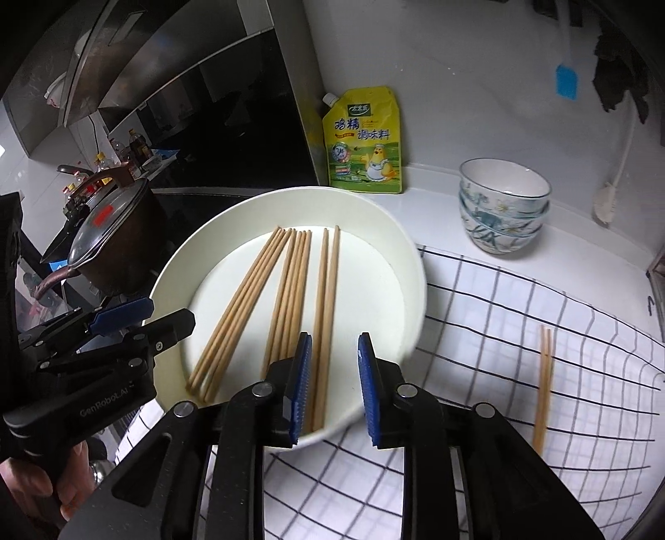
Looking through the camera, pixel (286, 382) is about 3 inches away.
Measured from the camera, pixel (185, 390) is 8 inches away.
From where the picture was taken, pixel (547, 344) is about 8 inches away.
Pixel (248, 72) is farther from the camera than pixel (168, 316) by 5 inches.
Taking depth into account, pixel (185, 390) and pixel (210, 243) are 7 inches apart.
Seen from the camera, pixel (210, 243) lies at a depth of 12 inches.
